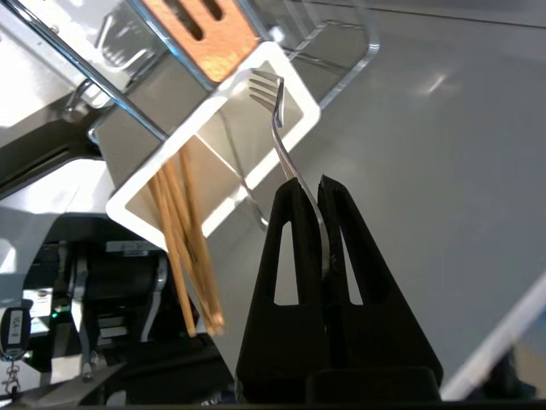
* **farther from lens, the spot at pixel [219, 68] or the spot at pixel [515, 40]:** spot at pixel [515, 40]
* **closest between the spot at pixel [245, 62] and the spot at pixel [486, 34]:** spot at pixel [245, 62]
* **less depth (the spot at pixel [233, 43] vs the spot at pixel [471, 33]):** spot at pixel [233, 43]
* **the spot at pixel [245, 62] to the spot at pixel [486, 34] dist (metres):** 0.29
